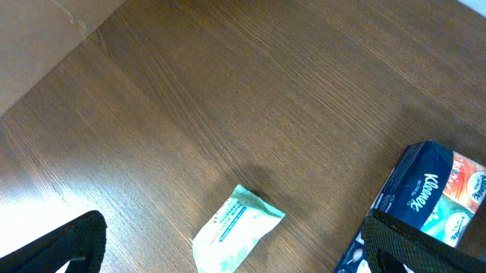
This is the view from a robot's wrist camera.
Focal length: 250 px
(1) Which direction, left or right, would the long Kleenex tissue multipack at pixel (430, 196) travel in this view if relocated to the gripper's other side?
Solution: left
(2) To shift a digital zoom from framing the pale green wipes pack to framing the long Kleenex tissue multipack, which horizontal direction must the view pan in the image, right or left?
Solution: right
